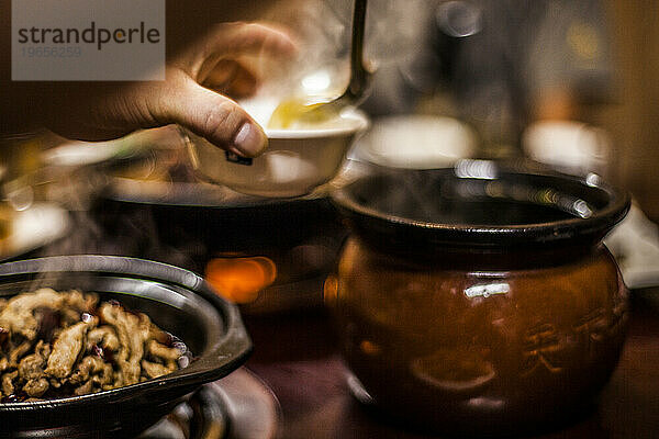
| the white ceramic bowl near (282, 159) depth value | 71 centimetres |
| sensor-to-point at (237, 182) distance | 73 centimetres |
| more distant: the point at (372, 339) or the point at (313, 136) | the point at (372, 339) |
| the brown clay pot near (479, 295) camera range | 78 centimetres |
| 3D dist the brown clay pot near (479, 295) to the white ceramic bowl near (282, 159) | 17 centimetres |
| the point at (336, 96) observed depth | 74 centimetres |
